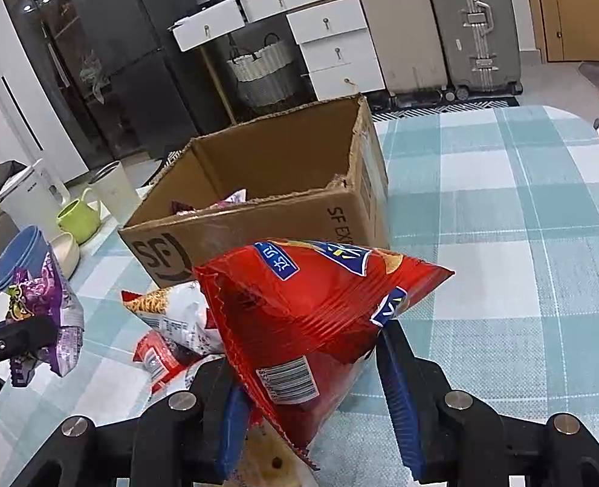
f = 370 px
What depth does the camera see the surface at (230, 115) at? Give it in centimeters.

It's about 237.0 cm away.

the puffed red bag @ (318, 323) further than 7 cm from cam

Yes.

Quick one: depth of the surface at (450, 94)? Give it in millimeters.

That's 1690 mm.

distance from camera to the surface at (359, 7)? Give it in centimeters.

About 155.7 cm from the camera.

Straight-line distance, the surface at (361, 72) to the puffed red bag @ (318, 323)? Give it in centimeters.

About 197.8 cm.

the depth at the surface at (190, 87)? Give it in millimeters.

Depth: 2164 mm.

